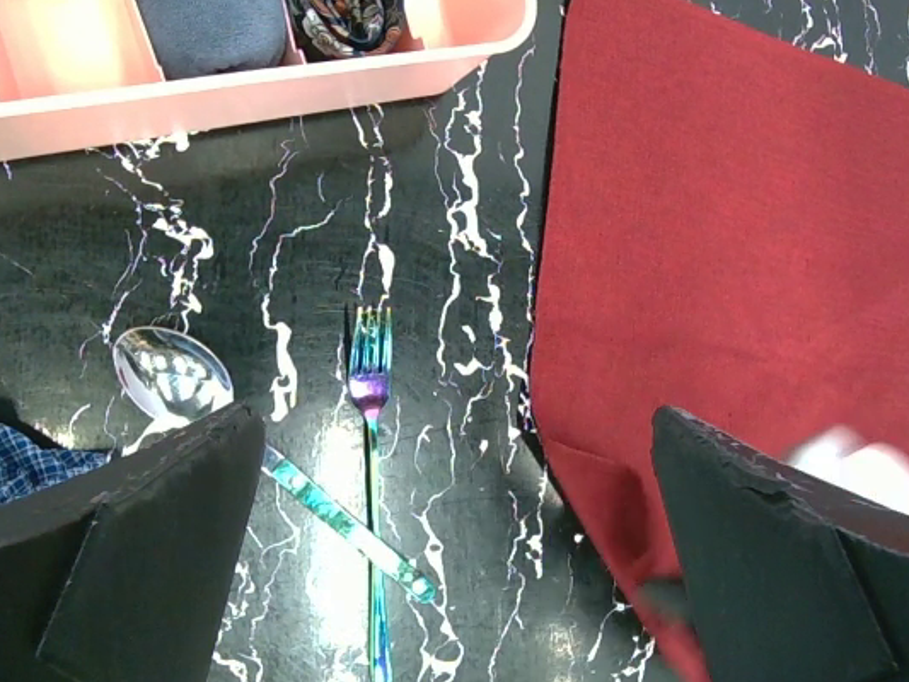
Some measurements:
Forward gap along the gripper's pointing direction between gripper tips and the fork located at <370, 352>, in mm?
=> 152 millimeters.
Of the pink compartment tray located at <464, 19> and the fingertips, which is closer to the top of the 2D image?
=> The pink compartment tray located at <464, 19>.
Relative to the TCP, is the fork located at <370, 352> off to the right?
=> No.
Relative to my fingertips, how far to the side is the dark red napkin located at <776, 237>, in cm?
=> 22.8 centimeters right.
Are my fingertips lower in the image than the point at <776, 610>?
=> No.
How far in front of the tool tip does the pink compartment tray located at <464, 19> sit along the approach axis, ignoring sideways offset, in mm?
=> 303 millimeters.
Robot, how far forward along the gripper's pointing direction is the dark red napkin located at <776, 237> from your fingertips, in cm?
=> 29.2 centimeters.
